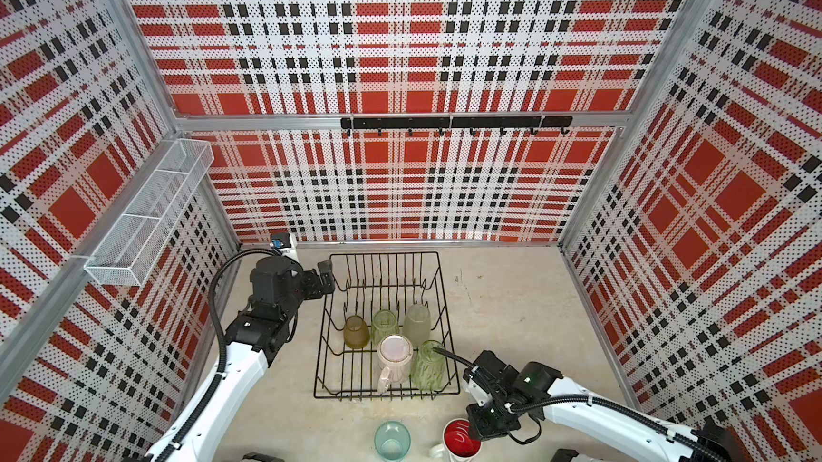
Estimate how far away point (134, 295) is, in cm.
78.8
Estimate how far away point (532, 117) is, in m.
0.899
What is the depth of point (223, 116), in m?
0.910
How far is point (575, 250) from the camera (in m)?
1.221
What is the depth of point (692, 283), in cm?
75.8
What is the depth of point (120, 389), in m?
0.741
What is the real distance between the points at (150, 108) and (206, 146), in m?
0.143
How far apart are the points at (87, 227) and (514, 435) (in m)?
0.913
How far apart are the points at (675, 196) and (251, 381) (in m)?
0.976
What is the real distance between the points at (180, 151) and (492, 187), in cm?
90.5
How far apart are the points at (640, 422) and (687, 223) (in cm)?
54.3
